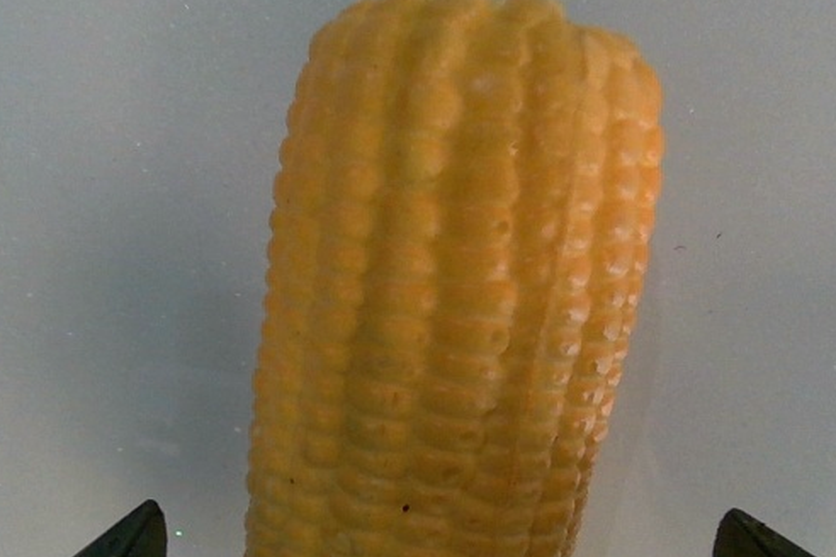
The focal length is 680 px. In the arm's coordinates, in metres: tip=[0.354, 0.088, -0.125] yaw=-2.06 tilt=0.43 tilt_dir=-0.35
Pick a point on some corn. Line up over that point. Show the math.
Corn: pixel (435, 406)
Where the gripper would land: (437, 529)
Offset right in the picture ≈ -0.001 m
Offset up in the picture ≈ 0.021 m
Picture right, in the arm's axes = (cos(yaw), sin(yaw)) = (cos(-2.06), sin(-2.06)) = (-0.470, -0.883)
Picture up, in the arm's axes = (-sin(yaw), cos(yaw)) = (0.883, -0.470)
Move = offset right × picture right + offset up × picture up = -0.001 × (-0.470, -0.883) + 0.021 × (0.883, -0.470) = (0.019, -0.009) m
Goal = tip + move = (0.354, 0.088) + (0.019, -0.009) = (0.373, 0.079) m
Distance to move = √(0.019² + (-0.009)²) = 0.021 m
Already lined up (within 0.02 m)? 0.021 ≥ 0.02, so no
